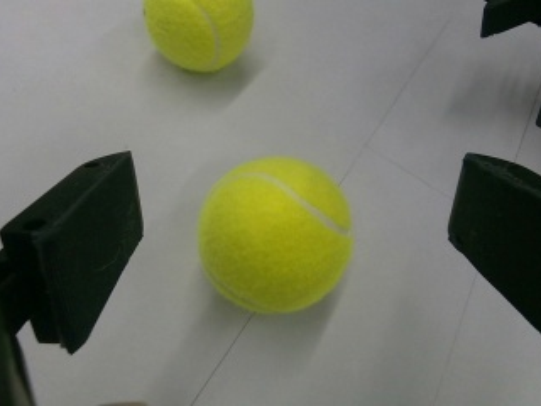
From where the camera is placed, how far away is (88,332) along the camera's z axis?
0.07 metres

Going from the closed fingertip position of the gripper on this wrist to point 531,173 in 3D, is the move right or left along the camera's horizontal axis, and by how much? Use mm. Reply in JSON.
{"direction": "right", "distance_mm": 54}

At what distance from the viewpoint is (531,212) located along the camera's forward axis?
7.3 centimetres

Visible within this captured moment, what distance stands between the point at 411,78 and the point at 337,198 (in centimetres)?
18.7

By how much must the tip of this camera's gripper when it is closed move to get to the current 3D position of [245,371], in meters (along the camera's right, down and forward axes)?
(-0.016, 0.079, 0.054)

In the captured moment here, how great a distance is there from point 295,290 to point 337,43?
22.6cm

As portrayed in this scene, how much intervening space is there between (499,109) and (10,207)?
333 mm

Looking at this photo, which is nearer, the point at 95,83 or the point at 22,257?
the point at 22,257

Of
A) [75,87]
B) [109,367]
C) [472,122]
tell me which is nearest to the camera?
[109,367]

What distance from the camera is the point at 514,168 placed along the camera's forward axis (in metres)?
0.09

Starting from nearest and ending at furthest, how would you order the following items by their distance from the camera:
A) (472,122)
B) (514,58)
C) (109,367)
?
(109,367) < (472,122) < (514,58)

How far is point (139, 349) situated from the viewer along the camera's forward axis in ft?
0.52

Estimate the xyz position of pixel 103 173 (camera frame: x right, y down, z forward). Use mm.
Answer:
(-37, -7, 82)

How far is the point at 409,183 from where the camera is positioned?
232mm

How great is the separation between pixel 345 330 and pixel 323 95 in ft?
0.52

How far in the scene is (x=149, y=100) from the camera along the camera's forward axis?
22.8cm

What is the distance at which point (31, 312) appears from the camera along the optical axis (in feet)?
0.22

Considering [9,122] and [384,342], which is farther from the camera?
[9,122]

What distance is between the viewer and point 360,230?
0.684ft

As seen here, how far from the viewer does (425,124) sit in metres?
0.26

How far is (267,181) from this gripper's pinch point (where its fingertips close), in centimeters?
3.0

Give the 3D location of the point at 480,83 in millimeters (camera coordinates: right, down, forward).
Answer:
(172, -97, 297)

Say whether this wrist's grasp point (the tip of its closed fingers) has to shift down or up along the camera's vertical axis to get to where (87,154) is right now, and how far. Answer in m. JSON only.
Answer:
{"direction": "up", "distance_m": 0.022}

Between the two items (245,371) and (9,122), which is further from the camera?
(9,122)

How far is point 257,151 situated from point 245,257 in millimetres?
104

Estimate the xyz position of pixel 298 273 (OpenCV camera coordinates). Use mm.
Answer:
(10, 25, 133)

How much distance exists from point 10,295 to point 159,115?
0.18 m
